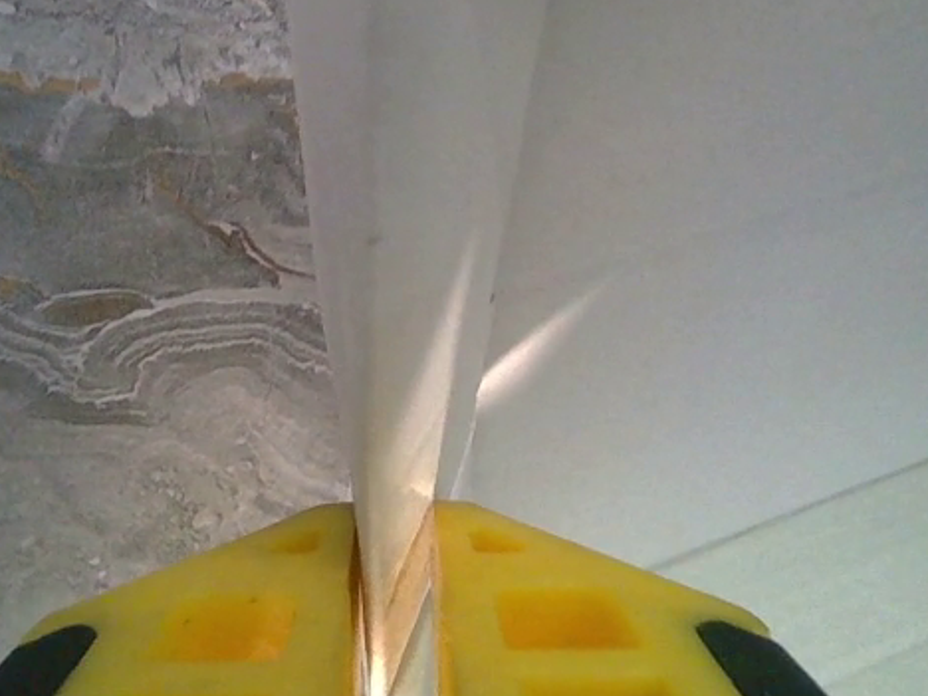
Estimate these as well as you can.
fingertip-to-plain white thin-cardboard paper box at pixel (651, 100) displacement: right by 2.1 in, up by 1.3 in, forward by 3.4 in
